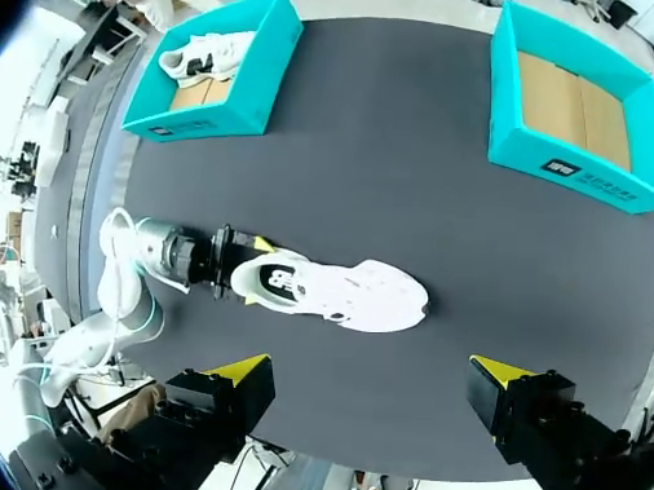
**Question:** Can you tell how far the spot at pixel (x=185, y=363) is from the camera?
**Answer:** 56.4 centimeters.

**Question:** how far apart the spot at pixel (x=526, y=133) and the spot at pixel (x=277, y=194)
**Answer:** 41.3 centimeters.

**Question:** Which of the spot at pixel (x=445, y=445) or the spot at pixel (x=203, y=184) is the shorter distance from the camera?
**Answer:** The spot at pixel (x=445, y=445).

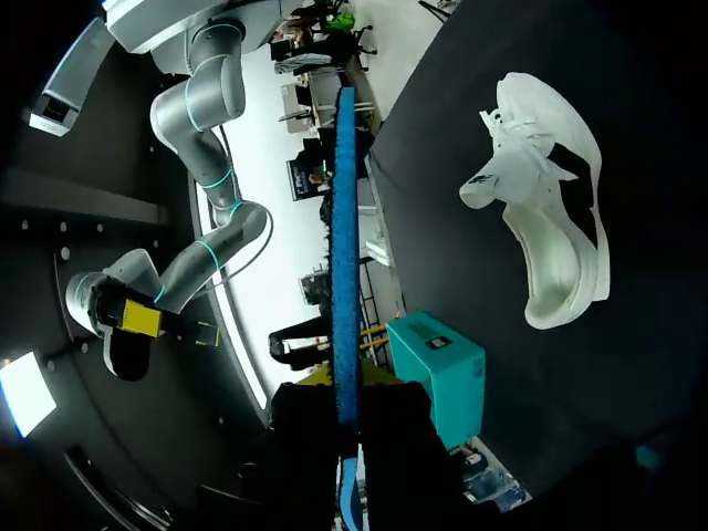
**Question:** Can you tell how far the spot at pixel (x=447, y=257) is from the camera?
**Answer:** 54.0 centimeters.

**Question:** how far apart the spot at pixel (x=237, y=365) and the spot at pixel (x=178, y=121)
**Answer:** 320.1 centimeters.

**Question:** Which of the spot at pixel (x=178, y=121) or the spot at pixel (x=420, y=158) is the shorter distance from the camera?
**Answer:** The spot at pixel (x=178, y=121).

